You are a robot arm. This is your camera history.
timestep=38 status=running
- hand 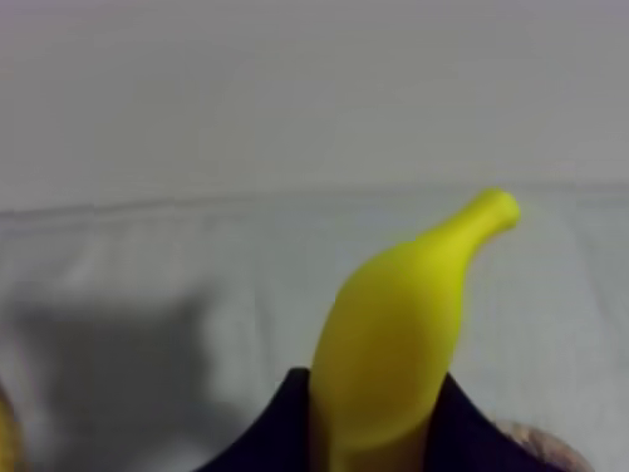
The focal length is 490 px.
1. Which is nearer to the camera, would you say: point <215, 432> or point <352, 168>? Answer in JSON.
{"result": "point <215, 432>"}
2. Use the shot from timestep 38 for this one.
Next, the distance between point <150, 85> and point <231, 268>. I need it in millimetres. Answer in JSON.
{"result_mm": 189}
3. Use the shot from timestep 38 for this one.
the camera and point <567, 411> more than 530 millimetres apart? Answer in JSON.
{"result": false}
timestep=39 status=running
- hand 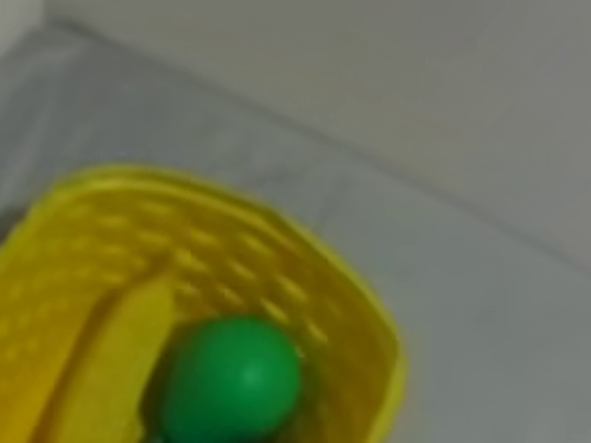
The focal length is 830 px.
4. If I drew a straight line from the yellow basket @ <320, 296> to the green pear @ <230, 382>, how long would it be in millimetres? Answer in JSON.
{"result_mm": 62}
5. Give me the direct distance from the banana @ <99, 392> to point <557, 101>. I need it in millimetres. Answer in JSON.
{"result_mm": 329}
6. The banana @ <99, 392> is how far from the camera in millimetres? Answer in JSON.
{"result_mm": 405}
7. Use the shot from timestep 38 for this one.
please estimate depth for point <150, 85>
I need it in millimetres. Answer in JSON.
{"result_mm": 354}
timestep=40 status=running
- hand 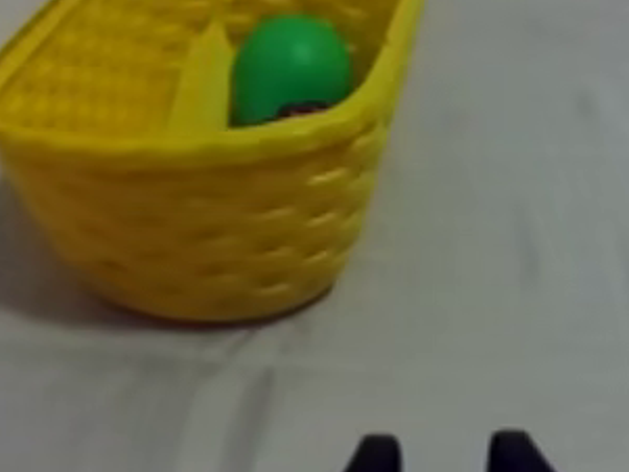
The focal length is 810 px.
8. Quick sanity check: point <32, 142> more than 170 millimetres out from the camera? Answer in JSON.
{"result": true}
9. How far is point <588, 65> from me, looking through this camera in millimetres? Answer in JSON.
{"result_mm": 505}
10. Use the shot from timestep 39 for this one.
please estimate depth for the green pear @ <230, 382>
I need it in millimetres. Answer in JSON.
{"result_mm": 395}
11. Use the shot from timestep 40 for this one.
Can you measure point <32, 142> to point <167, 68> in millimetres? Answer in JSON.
{"result_mm": 195}
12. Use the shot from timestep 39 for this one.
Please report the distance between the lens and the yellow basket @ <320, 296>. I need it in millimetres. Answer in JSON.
{"result_mm": 412}
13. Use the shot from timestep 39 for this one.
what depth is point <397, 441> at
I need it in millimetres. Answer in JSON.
{"result_mm": 472}
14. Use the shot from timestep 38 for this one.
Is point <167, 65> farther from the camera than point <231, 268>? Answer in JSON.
{"result": false}
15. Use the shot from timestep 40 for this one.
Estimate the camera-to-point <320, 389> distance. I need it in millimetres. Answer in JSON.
{"result_mm": 325}
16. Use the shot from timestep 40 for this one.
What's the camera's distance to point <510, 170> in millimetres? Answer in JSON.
{"result_mm": 427}
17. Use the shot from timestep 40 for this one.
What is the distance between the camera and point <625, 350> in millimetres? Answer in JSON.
{"result_mm": 324}
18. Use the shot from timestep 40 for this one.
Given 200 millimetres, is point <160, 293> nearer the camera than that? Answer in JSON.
{"result": false}
